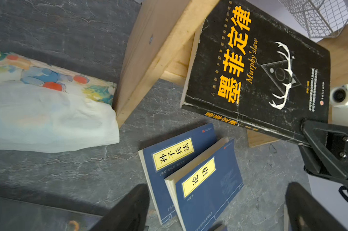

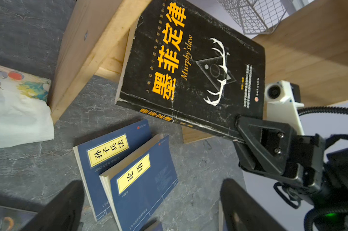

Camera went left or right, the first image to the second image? right
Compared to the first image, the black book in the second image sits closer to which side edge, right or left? left
